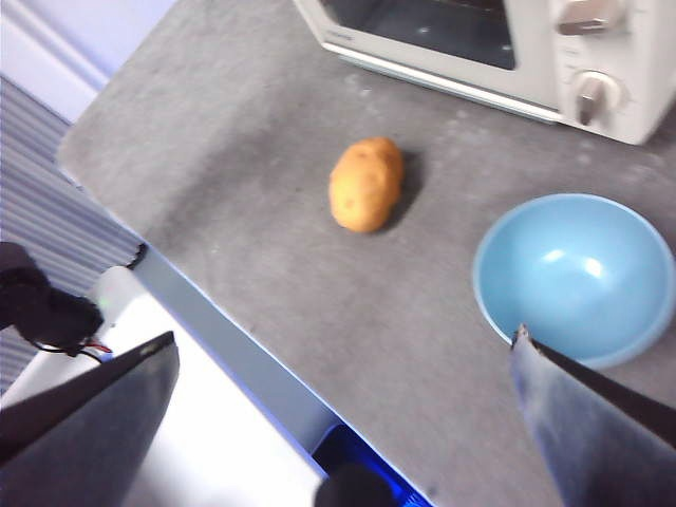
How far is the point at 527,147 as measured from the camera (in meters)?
0.432

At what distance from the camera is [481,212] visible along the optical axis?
1.396 feet

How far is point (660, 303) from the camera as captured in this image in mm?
302

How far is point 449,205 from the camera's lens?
44.1cm

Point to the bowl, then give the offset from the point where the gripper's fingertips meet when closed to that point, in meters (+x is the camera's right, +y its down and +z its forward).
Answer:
(573, 275), offset (0.175, -0.008, 0.236)

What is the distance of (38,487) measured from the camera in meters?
0.078

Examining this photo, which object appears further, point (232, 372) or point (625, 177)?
point (232, 372)

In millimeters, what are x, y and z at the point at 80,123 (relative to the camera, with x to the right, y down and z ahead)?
(-438, -213, 789)

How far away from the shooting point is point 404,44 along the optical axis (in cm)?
45.7

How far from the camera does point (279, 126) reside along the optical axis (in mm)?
584

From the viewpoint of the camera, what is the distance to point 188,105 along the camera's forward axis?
2.235ft

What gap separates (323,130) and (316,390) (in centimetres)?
29.3

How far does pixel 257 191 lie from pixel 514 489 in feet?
1.281

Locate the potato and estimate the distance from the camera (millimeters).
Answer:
(367, 185), 423 millimeters

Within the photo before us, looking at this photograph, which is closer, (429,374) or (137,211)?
(429,374)

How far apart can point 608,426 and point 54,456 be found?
101mm

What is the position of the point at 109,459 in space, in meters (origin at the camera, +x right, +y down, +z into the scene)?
(-0.048, 0.043, 0.098)

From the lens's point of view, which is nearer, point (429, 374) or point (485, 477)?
point (485, 477)

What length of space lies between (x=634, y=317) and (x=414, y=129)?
0.893 ft
